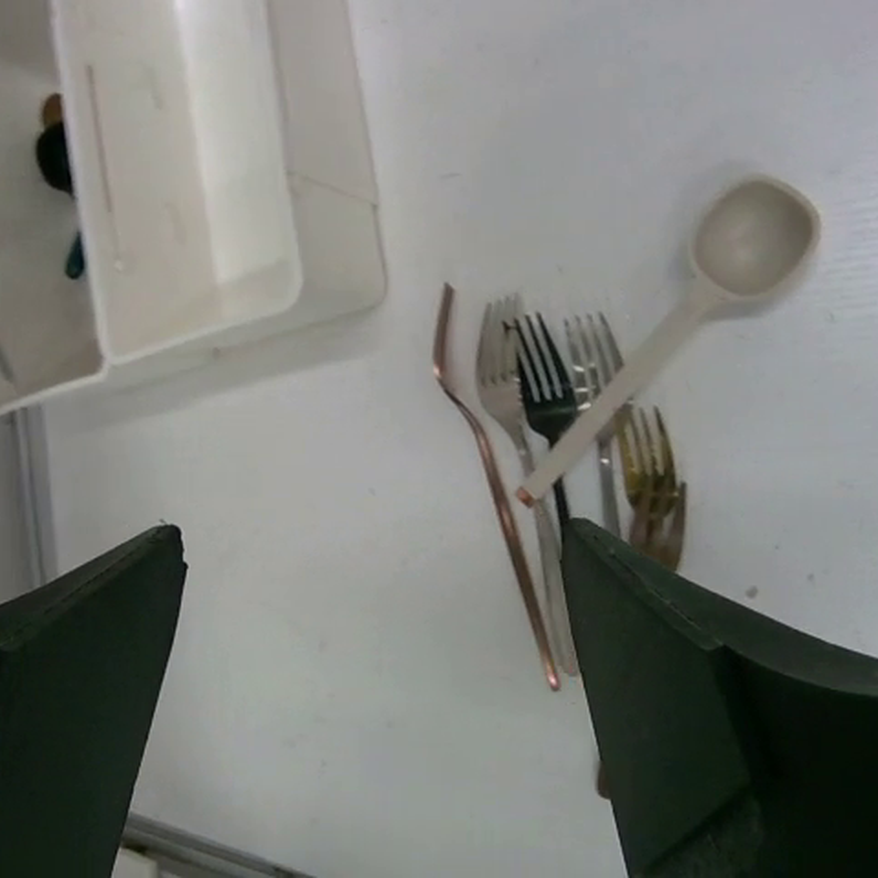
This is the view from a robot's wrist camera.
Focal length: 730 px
Operator: Is the black fork seen at (549, 397) right or left of the gripper's fingertips from this viewpoint?
Robot: right
Operator: If the gripper travels 400 millimeters the way it's pointing, do its fingertips stop short of the point level with the silver fork seen at (496, 364)? Write 1 for yes and 0 for no.
Robot: 0
Operator: Sideways direction to move the gripper toward the silver fork seen at (496, 364)?
Robot: right
